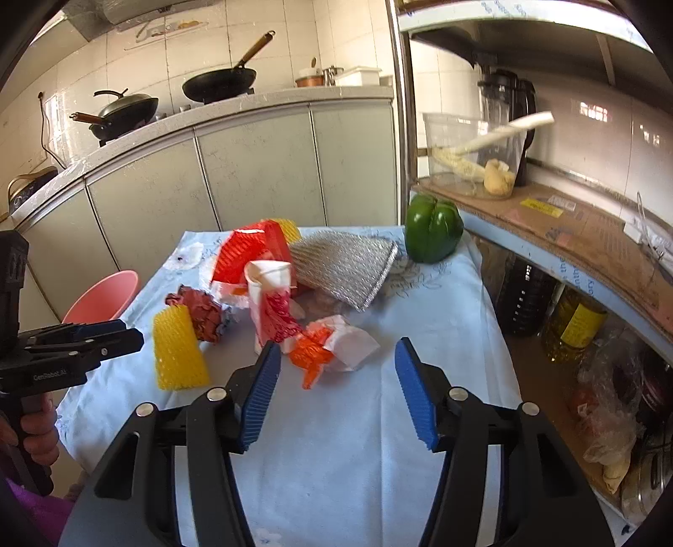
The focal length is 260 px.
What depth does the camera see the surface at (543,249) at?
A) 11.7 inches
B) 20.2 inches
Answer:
A)
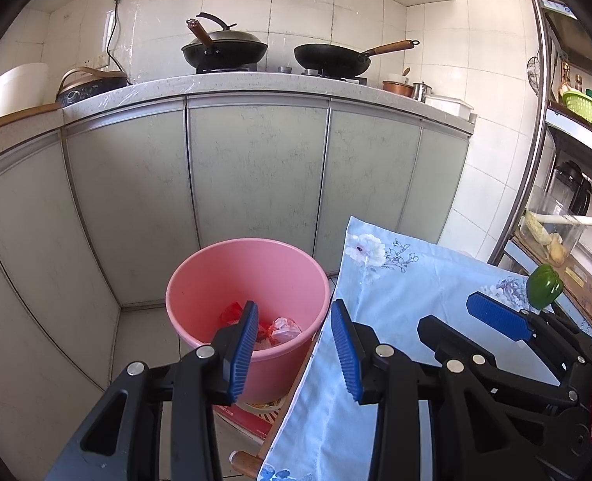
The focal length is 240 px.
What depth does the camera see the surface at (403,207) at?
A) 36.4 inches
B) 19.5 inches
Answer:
A)
